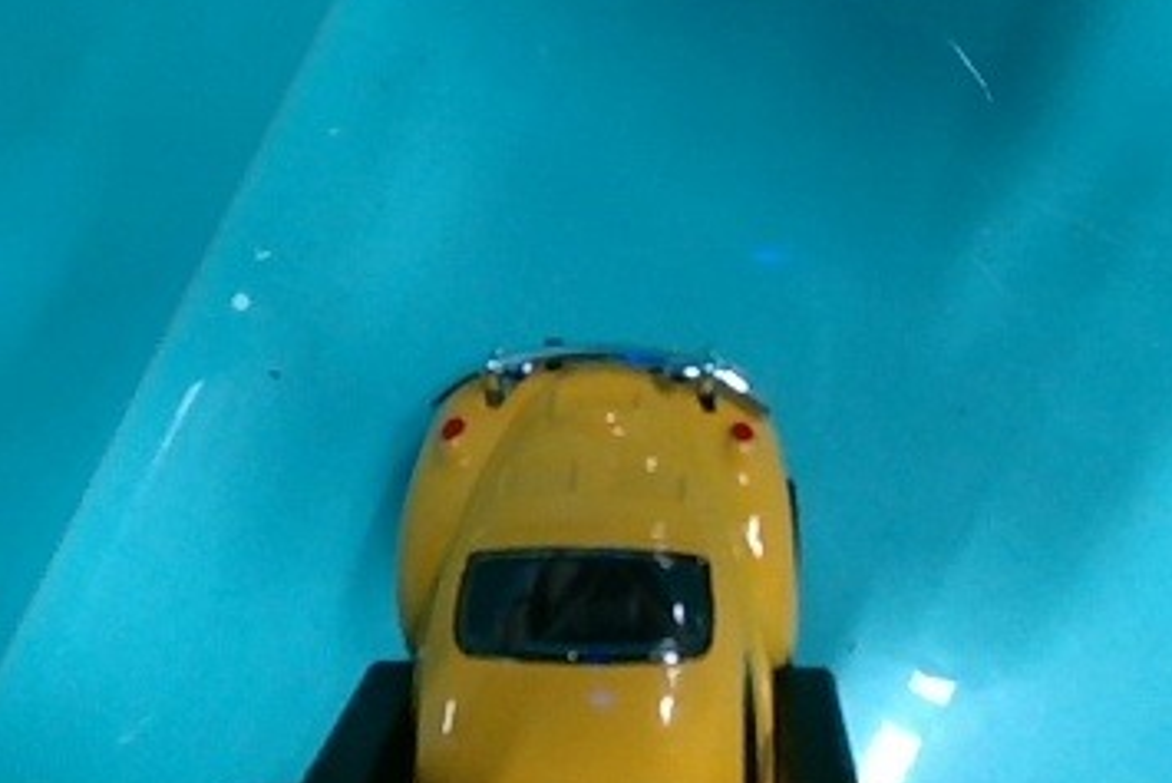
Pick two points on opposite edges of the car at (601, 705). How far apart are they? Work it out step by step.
Real size ≈ 3.9 cm
Edges: (414, 705), (774, 705)
Size in the image = 774 − 414 = 360 px
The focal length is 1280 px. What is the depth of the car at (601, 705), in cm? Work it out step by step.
Depth = focal length × real size / size in the image = 1280 × 3.9 / 360 = 13.9 cm
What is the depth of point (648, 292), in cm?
16.9
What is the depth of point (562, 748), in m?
0.129
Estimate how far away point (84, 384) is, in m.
0.165
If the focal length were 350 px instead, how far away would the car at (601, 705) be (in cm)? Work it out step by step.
Depth = focal length × real size / size in the image = 350 × 3.9 / 360 = 3.8 cm
